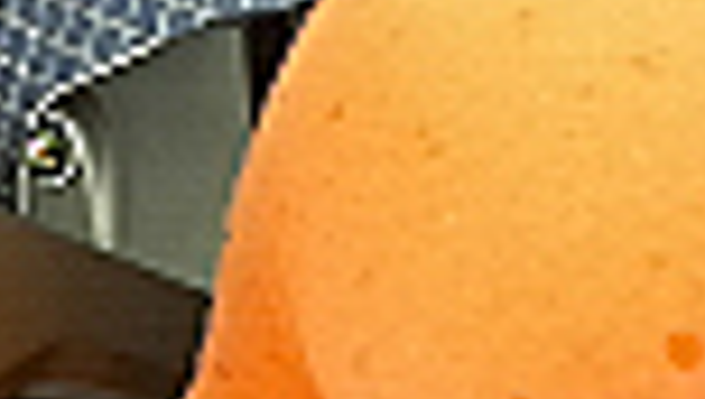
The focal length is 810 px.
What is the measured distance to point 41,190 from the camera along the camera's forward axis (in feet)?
1.996

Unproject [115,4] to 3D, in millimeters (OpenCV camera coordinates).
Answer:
(-282, -233, 951)

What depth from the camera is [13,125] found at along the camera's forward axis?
40.97 inches

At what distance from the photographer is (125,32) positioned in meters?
0.944

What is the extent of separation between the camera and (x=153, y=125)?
1.822 ft

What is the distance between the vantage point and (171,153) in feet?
1.786

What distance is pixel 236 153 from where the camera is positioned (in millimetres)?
521

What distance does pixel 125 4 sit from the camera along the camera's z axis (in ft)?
3.098

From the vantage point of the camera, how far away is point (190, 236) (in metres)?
0.527

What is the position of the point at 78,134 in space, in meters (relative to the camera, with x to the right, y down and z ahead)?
(-0.202, -0.048, 0.590)

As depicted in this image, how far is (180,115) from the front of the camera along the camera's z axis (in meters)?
0.543
